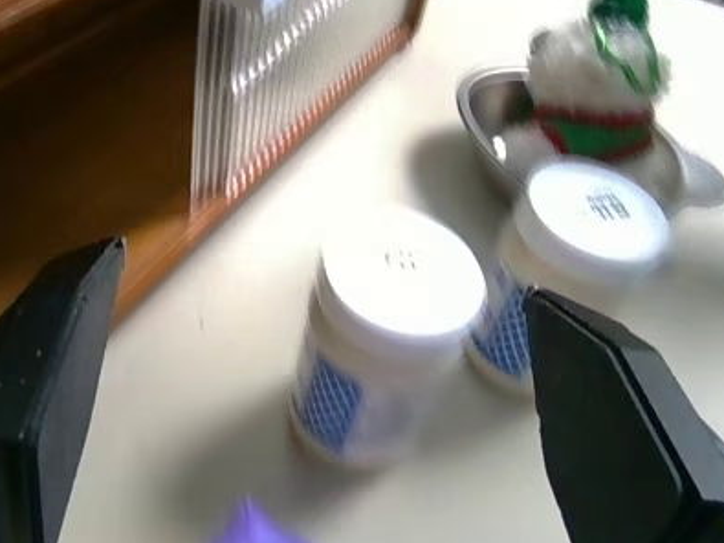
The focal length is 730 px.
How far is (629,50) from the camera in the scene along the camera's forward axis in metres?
0.365

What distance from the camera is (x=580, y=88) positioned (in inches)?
14.67

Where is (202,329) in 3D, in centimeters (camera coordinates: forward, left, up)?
(31.8, 7.1, -2.6)

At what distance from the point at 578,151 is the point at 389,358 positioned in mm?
209

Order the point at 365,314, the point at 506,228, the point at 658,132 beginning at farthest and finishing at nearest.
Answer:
the point at 658,132
the point at 506,228
the point at 365,314

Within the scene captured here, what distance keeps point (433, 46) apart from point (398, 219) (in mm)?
289

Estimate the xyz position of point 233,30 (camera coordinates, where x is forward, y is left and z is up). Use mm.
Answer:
(281, 51, 97)

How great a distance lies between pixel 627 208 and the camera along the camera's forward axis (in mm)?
292

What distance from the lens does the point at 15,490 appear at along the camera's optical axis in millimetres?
69

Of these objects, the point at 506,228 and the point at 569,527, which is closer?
the point at 569,527

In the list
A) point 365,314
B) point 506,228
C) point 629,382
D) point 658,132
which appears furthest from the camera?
point 658,132

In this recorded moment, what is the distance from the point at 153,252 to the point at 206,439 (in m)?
0.091

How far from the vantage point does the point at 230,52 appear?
288 mm

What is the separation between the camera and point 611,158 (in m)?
0.391

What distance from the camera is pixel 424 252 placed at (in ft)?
0.819

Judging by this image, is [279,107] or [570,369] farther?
[279,107]

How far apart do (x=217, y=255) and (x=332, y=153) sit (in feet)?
0.344

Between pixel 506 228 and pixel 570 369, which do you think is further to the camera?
pixel 506 228

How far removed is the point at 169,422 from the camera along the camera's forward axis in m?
0.284

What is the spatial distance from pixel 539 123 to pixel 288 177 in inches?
5.56

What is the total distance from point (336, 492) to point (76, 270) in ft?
0.677

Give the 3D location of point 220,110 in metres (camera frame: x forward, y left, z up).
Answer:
(0.309, 0.062, 0.071)

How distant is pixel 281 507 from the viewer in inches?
10.57
